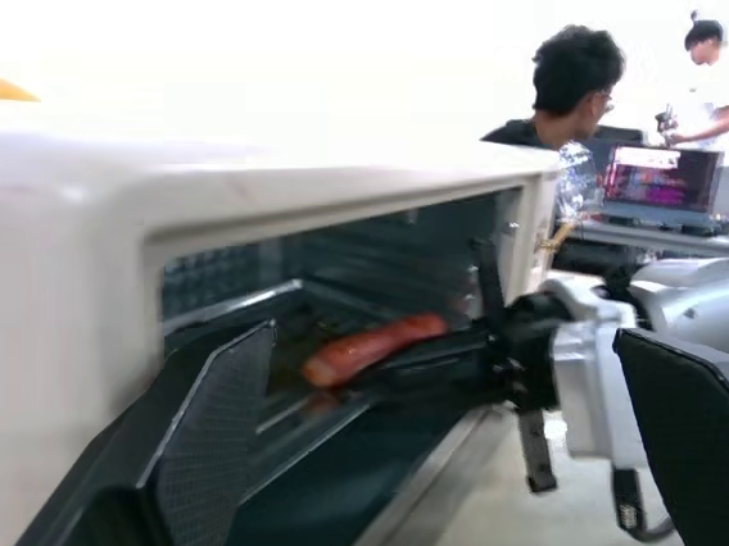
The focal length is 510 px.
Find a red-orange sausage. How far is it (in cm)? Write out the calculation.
Pixel: (374, 347)
Opposite edges: (306, 378), (436, 314)
Size in the image = √((436 − 306)² + (378 − 314)²) = 145 px
Actual size ≈ 8.0 cm
Distance = focal length × actual size / size in the image = 510 × 8.0 / 145 = 28.1 cm
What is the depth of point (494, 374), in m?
0.245
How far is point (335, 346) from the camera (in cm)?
26.4
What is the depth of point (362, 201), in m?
0.155
